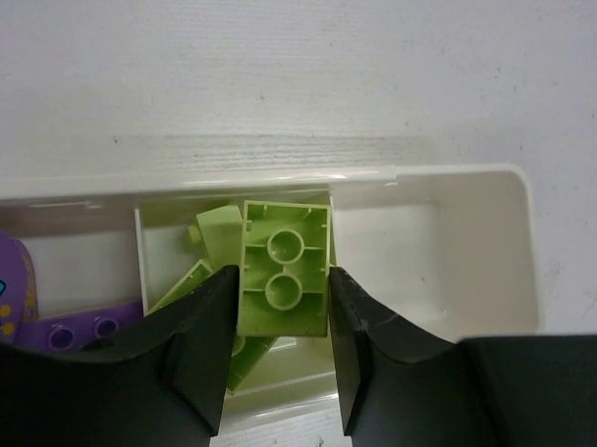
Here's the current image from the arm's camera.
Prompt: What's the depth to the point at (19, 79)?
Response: 18.1 centimeters.

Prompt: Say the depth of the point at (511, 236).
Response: 20.8 centimeters.

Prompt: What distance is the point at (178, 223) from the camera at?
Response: 19.3 centimeters.

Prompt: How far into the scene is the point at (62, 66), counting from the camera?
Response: 18.7 centimeters.

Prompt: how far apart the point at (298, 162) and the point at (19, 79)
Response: 14.1 centimeters.

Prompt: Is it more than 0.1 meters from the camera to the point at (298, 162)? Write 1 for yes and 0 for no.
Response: 1

